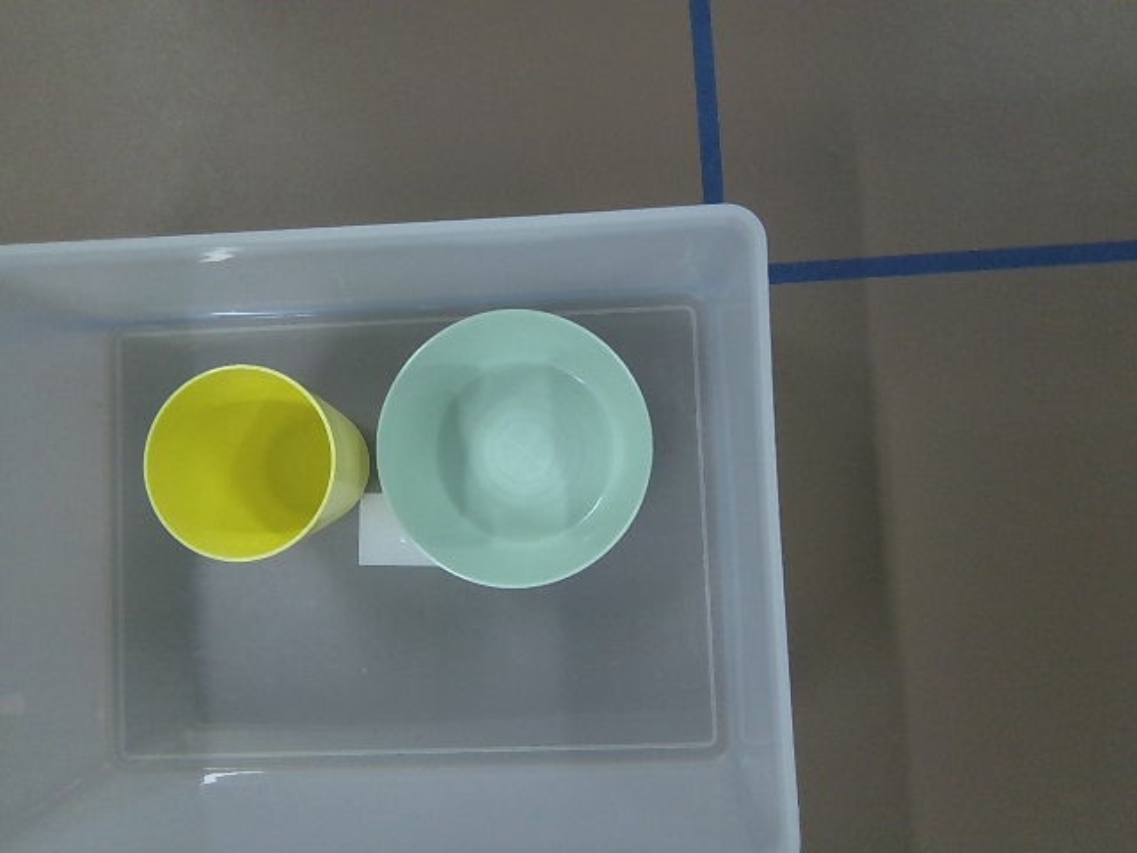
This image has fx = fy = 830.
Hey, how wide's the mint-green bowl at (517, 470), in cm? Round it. Around 12 cm
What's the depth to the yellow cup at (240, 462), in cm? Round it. Around 38 cm
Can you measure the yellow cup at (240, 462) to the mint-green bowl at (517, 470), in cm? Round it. Around 13 cm
